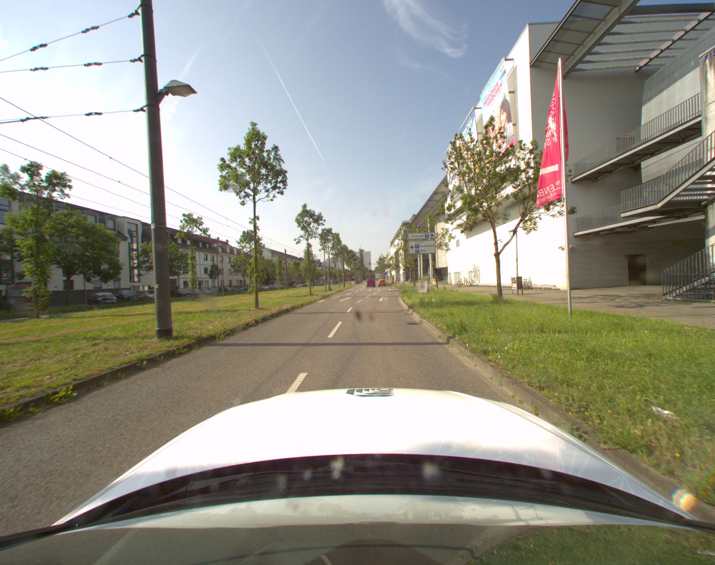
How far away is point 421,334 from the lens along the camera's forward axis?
7.94 metres

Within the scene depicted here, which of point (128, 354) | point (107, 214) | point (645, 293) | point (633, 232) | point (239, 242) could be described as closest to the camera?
point (128, 354)

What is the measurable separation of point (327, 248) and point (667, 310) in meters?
33.8

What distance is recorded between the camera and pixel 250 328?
9650mm

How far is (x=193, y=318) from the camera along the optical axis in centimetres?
1171

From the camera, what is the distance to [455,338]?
21.3ft

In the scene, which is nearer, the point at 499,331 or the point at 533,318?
the point at 499,331

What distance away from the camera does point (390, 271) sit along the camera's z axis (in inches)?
2973

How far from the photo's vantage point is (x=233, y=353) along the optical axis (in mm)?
6285

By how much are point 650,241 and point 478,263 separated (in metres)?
18.6

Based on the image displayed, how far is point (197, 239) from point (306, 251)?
54791mm

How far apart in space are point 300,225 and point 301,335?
1949cm

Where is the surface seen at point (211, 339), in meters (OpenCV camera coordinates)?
(-3.81, 1.48, 7.64)

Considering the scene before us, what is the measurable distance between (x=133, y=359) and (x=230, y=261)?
7946 centimetres

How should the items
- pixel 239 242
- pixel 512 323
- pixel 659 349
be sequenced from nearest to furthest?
1. pixel 659 349
2. pixel 512 323
3. pixel 239 242

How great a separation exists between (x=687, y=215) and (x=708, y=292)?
5.32 metres

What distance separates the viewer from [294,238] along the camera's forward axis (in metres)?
27.0

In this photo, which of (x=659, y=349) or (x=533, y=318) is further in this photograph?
(x=533, y=318)

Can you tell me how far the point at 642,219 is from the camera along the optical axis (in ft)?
51.4

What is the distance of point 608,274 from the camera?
20941 mm

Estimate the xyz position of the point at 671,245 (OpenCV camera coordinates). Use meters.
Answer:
(23.42, -2.72, 20.72)

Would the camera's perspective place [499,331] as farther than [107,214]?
No

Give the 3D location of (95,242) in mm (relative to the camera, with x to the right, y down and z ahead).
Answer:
(-23606, -3582, 26520)
